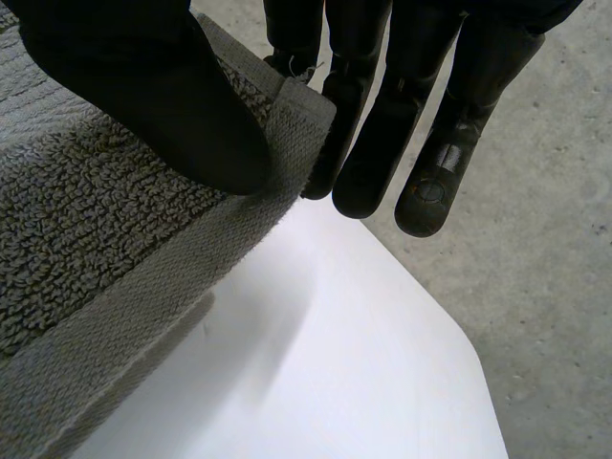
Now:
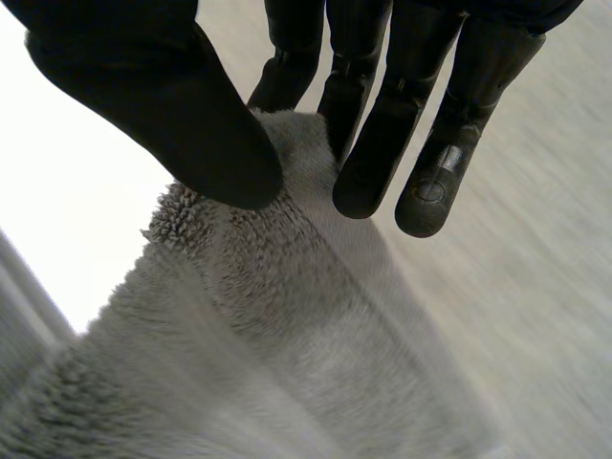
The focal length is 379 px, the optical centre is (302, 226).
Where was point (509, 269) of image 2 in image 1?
[529, 93]
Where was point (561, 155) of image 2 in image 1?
out of view
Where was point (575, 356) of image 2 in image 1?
[601, 185]
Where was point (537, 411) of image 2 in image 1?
[557, 252]
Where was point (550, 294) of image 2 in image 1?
[576, 116]
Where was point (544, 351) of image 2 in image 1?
[567, 185]
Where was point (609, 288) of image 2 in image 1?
out of view
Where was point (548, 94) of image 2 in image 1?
out of view
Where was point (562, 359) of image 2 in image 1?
[587, 190]
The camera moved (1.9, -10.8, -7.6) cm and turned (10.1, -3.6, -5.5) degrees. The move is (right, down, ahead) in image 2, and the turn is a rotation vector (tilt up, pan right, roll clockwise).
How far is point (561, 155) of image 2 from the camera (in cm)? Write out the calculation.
In image 1: out of view, so can't triangulate
Estimated depth ≈ 47.8 cm
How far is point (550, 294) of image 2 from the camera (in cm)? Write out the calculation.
In image 1: (576, 116)
Lens distortion: small
Corrected for the turn = (576, 116) rotated by (-10.1, 3.6, 5.5) degrees = (612, 210)
Disparity in y = 210 - 294 = -84 px
Pixels from centre = 210 - 226 = -16 px
Depth = (focal length × move down - pixels from centre × move ahead) / disparity = (379 × (-10.8) - (-16) × (-7.6)) / (-84) = (-4093.2 - 121.6) / (-84) = -4214.8 / (-84) = 50.2 cm
